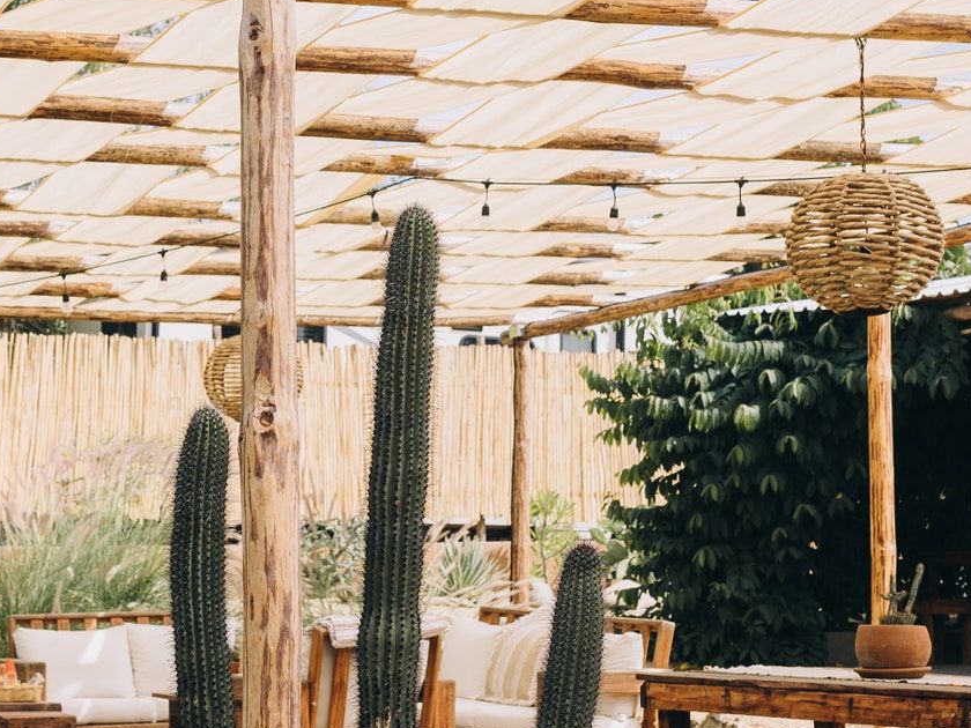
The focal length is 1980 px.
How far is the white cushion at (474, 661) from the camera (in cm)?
793.4
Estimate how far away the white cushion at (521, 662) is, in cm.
767.2
